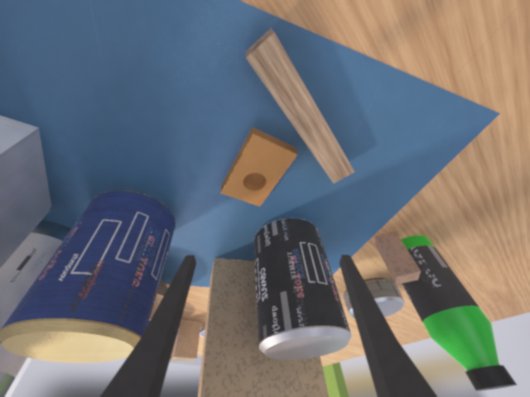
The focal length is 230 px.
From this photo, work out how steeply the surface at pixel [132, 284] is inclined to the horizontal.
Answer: 90 deg
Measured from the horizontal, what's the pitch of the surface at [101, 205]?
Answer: 90 deg
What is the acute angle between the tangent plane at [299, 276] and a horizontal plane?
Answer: 90 deg
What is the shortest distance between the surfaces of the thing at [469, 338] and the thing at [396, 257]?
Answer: 0.6 centimeters
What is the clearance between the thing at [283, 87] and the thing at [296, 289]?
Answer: 5.8 centimeters
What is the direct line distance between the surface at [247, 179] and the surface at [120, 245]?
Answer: 10.5 centimeters
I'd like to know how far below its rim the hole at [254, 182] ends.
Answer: 0.9 centimeters
